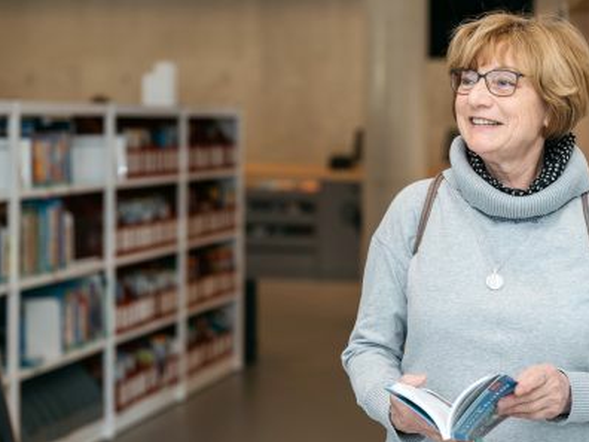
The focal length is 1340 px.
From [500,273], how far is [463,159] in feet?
0.72

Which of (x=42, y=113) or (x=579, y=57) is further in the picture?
(x=42, y=113)

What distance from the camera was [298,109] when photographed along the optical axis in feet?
55.2

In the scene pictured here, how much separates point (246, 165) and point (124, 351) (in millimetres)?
8518

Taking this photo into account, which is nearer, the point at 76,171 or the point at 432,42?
the point at 76,171

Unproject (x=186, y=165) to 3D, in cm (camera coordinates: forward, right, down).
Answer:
(873, -70, -36)

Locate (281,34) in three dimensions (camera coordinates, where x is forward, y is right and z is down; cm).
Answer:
(1683, -16, -233)

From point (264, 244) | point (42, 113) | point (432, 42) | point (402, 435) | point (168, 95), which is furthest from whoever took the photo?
point (264, 244)

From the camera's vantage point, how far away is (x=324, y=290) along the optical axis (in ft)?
46.0

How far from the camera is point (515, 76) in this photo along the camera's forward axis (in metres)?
2.35

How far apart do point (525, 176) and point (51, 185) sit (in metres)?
4.71

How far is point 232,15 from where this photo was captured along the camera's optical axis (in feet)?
55.3

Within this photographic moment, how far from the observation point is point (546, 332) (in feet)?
7.72

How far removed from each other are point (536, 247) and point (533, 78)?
30 centimetres

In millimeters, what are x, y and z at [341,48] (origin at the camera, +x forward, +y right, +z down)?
(16704, 583, -2147)

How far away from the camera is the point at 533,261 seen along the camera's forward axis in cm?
238

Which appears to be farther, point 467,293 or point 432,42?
point 432,42

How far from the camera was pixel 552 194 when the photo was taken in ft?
7.77

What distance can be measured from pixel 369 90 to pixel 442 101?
3.83m

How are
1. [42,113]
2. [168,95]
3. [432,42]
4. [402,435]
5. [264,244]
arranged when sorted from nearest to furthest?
[402,435], [42,113], [168,95], [432,42], [264,244]

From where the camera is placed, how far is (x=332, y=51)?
54.9 feet

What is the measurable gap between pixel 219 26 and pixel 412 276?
1475 centimetres

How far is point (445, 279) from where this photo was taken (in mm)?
2393
